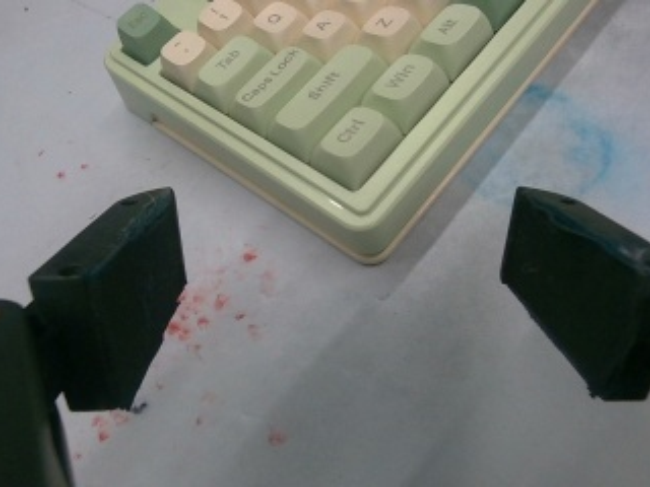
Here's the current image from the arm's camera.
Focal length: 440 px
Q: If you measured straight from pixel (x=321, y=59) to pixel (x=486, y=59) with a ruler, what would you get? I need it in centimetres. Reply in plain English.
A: The straight-line distance between pixel (x=321, y=59) and pixel (x=486, y=59) is 5.1 cm.
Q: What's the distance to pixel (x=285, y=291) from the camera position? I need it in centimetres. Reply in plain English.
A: From the look of it, pixel (x=285, y=291) is 13.9 cm from the camera.
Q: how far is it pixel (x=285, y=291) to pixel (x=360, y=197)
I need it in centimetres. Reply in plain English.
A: The real-world distance between pixel (x=285, y=291) and pixel (x=360, y=197) is approximately 4.0 cm.
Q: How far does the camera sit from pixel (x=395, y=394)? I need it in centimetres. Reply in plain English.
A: The range from the camera to pixel (x=395, y=394) is 11.7 cm.
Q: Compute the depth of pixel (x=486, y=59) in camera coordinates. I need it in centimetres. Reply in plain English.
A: The camera sees pixel (x=486, y=59) at a depth of 13.3 cm.
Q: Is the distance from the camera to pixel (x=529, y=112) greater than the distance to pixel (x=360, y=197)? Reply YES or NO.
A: YES
